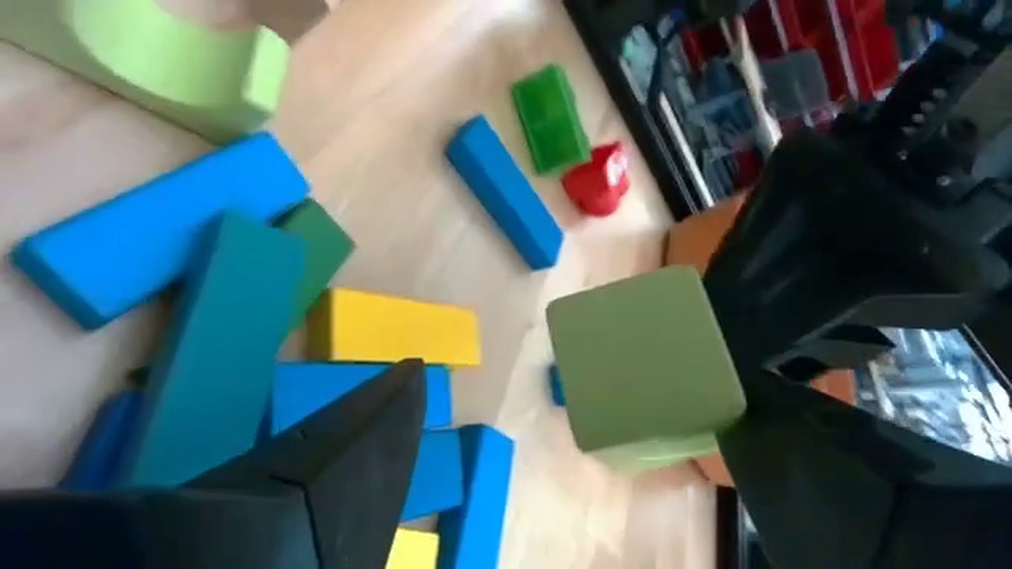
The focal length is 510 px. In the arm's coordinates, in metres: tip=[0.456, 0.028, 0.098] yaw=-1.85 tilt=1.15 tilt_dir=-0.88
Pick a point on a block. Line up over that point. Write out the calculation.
Block: at (649, 372)
Where the gripper would land: (291, 435)
Gap right in the image ≈ -0.008 m (measured parallel to the ground, though from here the point appears right of the landing spot)
Gap up in the image ≈ -0.006 m (measured parallel to the ground, though from here the point appears above the landing spot)
Image right, in the arm's axes = (cos(yaw), sin(yaw)) = (cos(-1.85), sin(-1.85)) = (-0.276, -0.961)
Image up, in the arm's axes = (-sin(yaw), cos(yaw)) = (0.961, -0.276)
Move = gap right × image right + gap up × image up = -0.008 × (-0.276, -0.961) + (-0.006) × (0.961, -0.276) = (-0.004, 0.009) m
New position = tip + move = (0.456, 0.028) + (-0.004, 0.009) = (0.452, 0.037) m
Length of the move = √((-0.004)² + 0.009²) = 0.010 m
Lined up already (within 0.02 m)? 0.010 < 0.02, so yes
